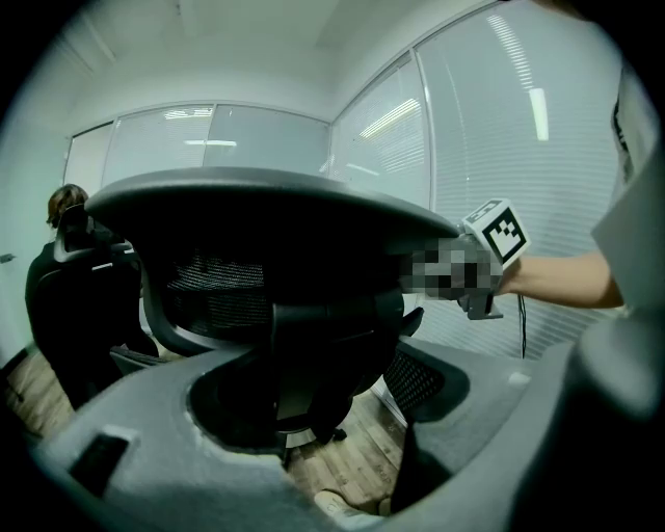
Verify: the point at (327, 165) has smaller depth from the camera than the point at (357, 407). (yes/no)
no
Verify: the point at (426, 192) has smaller depth from the camera than the point at (318, 169). (yes/no)
yes
Verify: the point at (351, 125) has smaller depth from the camera than the point at (377, 131). (yes/no)
no
how far is the point at (351, 125) from the point at (357, 407) in real life
225.7 centimetres
